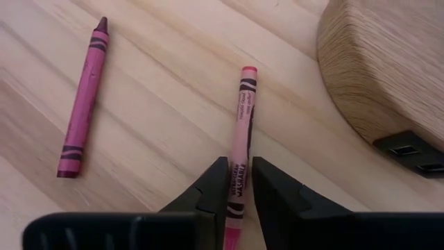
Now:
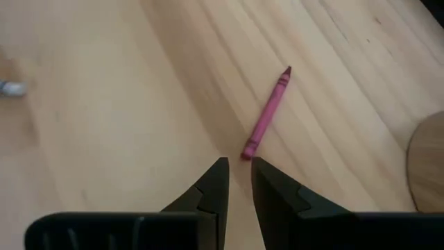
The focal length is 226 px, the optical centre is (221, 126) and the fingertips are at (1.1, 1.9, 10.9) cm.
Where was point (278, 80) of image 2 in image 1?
[91, 41]
